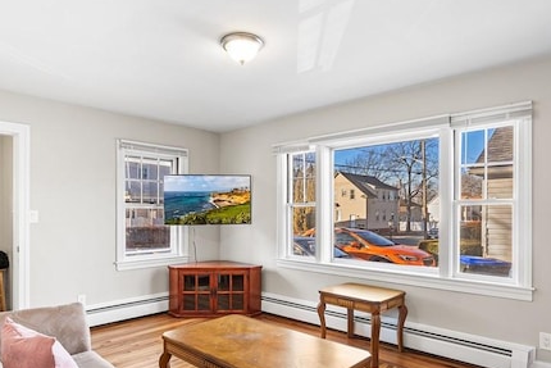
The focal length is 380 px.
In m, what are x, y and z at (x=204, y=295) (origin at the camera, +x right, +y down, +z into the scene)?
(-0.86, 1.35, 4.47)

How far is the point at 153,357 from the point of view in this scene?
10.3 ft

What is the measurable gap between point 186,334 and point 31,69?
239cm

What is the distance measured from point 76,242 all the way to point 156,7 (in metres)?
2.72

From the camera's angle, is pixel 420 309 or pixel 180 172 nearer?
pixel 420 309

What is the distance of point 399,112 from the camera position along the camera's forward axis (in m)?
3.64

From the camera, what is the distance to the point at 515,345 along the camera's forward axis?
283 cm

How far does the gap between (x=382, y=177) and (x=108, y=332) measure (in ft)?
10.5

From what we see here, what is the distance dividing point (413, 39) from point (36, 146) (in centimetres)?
343

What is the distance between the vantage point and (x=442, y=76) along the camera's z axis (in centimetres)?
327

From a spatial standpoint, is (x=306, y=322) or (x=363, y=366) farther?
(x=306, y=322)

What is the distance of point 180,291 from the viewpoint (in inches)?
173

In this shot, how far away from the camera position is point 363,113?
153 inches

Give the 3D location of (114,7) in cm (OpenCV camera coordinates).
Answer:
(-90, -97, 219)

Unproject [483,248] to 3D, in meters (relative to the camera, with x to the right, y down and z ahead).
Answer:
(1.72, 0.54, 3.18)

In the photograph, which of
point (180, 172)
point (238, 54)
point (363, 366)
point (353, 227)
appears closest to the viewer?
point (363, 366)

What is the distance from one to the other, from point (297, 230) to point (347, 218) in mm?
687

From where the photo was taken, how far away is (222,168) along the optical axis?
17.5ft

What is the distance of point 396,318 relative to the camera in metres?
3.49

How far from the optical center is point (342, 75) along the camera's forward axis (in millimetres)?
3228

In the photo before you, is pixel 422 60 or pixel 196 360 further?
pixel 422 60

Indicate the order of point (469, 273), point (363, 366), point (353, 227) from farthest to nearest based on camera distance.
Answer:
1. point (353, 227)
2. point (469, 273)
3. point (363, 366)

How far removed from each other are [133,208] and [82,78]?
171 centimetres
